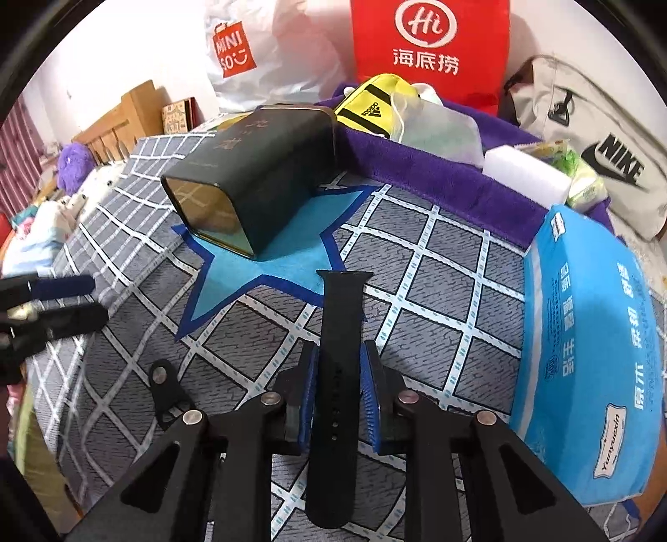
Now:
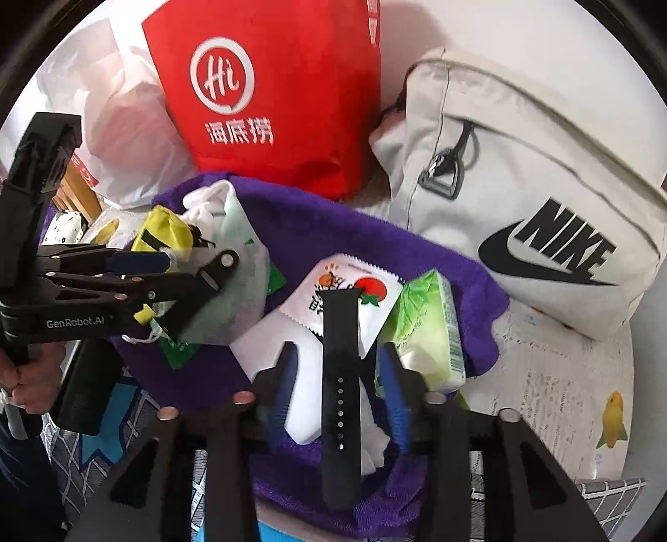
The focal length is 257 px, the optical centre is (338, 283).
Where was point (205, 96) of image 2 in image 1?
[406, 30]
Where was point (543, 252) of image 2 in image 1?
[611, 161]
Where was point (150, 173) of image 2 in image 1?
[317, 73]
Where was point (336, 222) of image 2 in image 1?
[502, 128]
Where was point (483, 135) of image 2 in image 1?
[576, 98]
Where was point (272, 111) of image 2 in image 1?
[462, 54]
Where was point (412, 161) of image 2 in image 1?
[538, 107]
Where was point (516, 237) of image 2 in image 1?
[598, 150]
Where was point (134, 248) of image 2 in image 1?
[354, 94]
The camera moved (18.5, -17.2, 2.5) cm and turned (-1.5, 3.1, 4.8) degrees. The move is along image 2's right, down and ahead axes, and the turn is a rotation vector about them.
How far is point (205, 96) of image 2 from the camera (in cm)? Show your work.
Same point in image 1: (406, 30)
Lens distortion: too large to triangulate
Depth by eye ≈ 18.1 cm
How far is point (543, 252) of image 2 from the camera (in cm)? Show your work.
Same point in image 1: (611, 161)
Lens distortion: too large to triangulate
Depth by eye ≈ 14.4 cm
